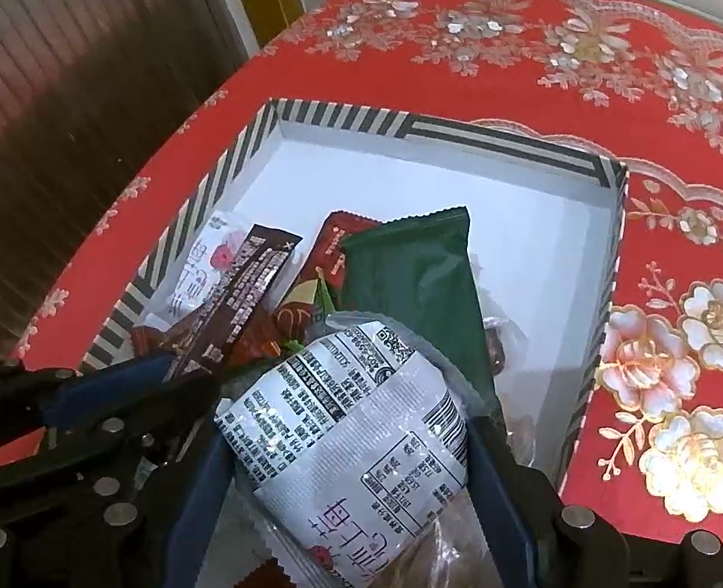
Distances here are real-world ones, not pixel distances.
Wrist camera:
Next, the distance between point column 401, row 169 and point column 361, row 326.
Answer:
approx 0.184m
Which one is less deep in the scene, point column 648, row 258 or point column 361, row 326?
Answer:
That's point column 361, row 326.
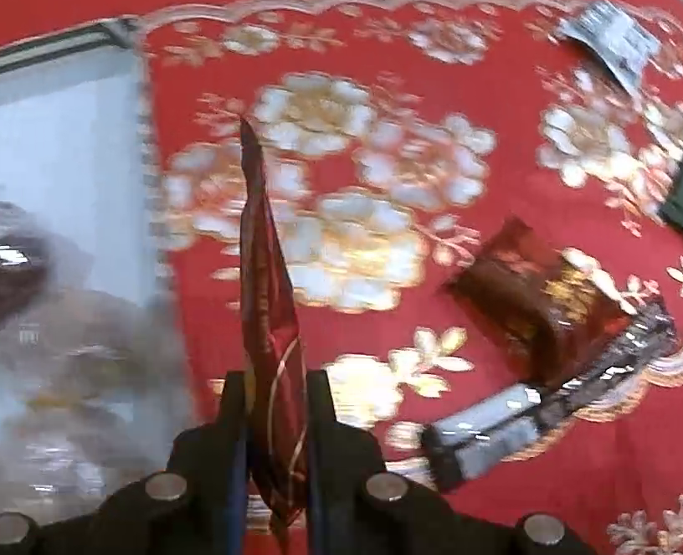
Next, the distance between point column 17, row 467 and point column 620, row 63.
Answer:
approx 0.383m
Which one is less deep in the scene, point column 620, row 63 or point column 468, row 434?
Answer:
That's point column 468, row 434.
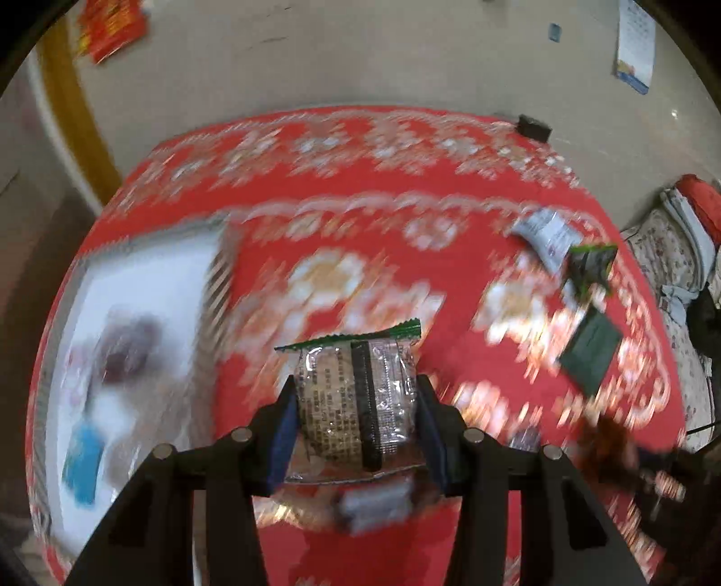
Next, the distance between point column 564, row 297 and point column 517, row 145.
Answer:
approx 0.326m
Which one is less deep in the scene, point column 273, row 130 or point column 440, row 428?
Answer:
That's point column 440, row 428.
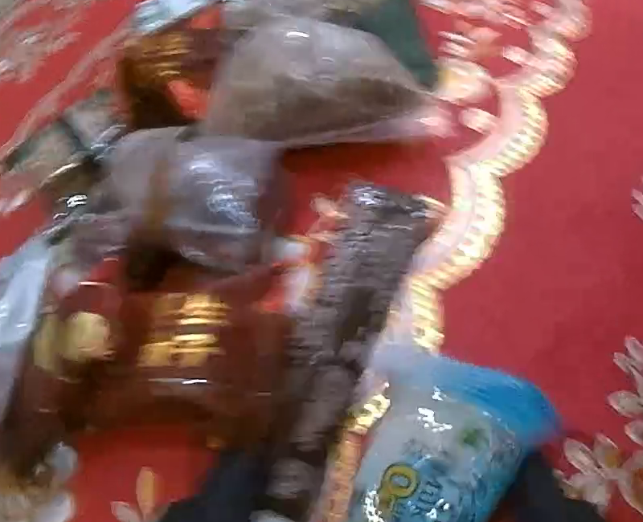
Next, the distance between point column 486, row 397 and point column 277, row 164.
Answer:
approx 0.099m
Which one is less deep in the scene, point column 277, row 164 or point column 264, row 482?
Answer:
That's point column 264, row 482.
